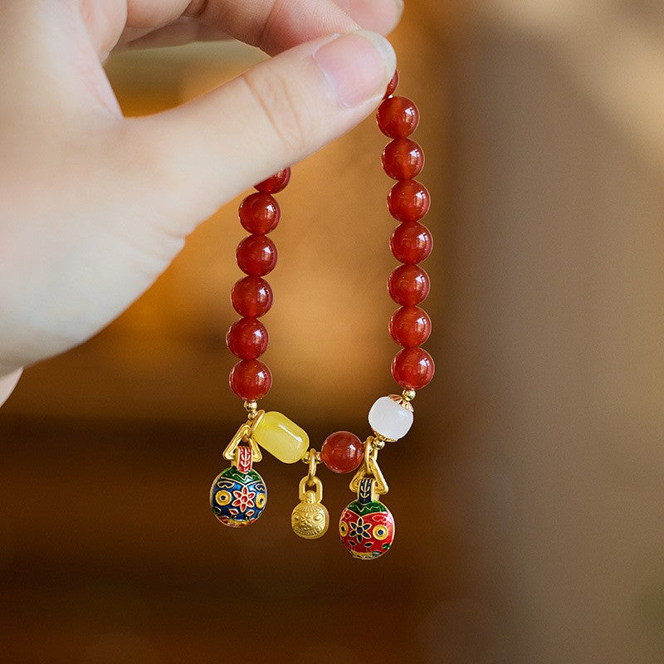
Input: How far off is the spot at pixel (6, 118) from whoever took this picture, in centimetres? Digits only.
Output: 20.9
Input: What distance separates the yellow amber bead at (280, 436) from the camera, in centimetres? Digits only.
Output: 24.9
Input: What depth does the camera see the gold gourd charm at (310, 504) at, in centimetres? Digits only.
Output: 25.0
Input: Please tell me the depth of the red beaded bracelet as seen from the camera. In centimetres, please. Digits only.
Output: 25.3
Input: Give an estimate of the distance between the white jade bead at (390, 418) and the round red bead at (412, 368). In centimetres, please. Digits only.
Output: 1.1
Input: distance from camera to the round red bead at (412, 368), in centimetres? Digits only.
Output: 25.2
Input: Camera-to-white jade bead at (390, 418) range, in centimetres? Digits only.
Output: 24.9
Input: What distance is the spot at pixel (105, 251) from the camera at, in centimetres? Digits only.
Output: 21.4
